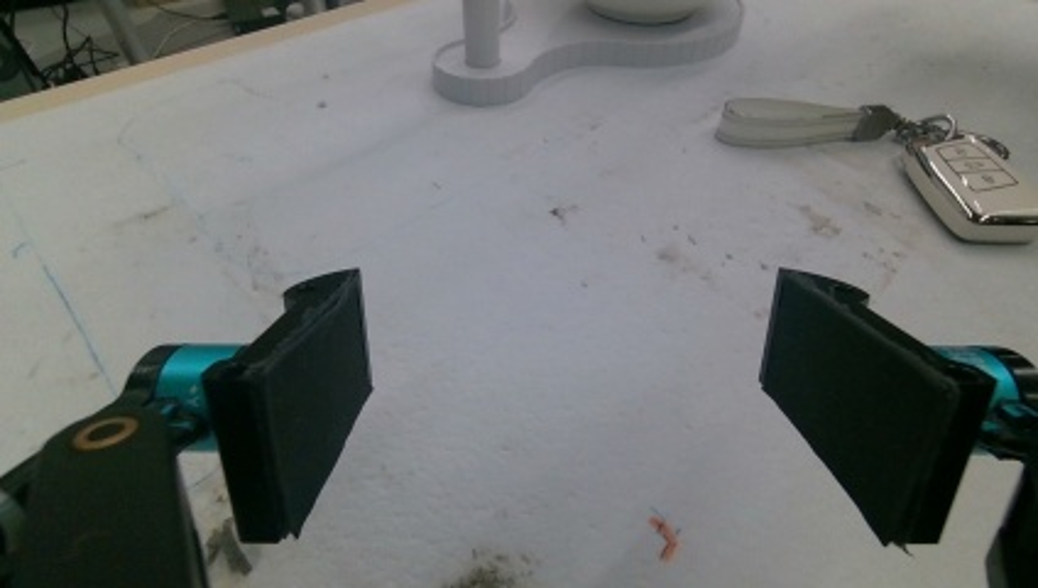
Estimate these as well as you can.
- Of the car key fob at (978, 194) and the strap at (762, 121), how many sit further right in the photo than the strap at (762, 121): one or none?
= one
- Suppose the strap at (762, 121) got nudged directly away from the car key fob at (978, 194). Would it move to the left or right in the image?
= left
